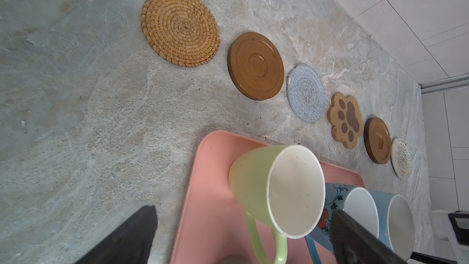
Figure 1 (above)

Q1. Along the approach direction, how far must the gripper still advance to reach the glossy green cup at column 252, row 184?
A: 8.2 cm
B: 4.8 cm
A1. A

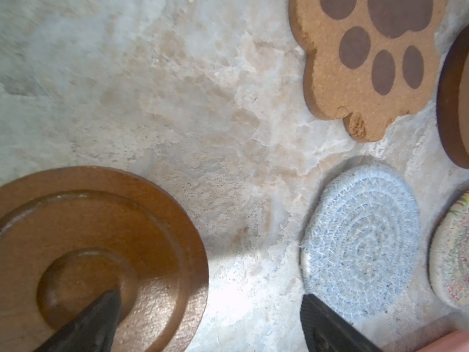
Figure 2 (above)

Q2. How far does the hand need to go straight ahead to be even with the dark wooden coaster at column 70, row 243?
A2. 0.6 cm.

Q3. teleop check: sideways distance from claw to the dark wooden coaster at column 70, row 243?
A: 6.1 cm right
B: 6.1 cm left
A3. B

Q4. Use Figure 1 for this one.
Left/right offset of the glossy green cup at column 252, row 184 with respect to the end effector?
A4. 0.9 cm right.

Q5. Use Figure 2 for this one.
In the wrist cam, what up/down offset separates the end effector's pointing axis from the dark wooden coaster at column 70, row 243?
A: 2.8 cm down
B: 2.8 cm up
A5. B

